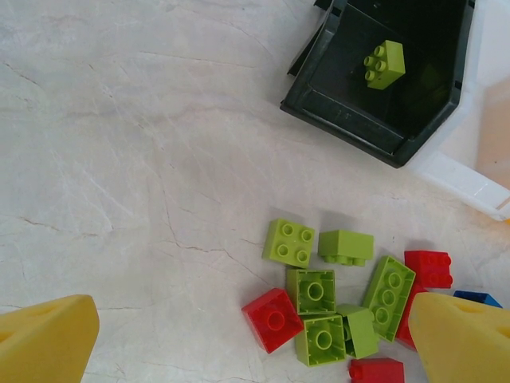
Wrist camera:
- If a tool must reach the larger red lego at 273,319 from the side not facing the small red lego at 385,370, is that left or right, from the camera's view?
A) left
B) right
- A
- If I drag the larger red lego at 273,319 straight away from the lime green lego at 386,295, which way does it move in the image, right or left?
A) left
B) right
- A
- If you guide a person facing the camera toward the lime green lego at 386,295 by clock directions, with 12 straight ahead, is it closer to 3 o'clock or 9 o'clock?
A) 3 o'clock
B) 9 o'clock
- B
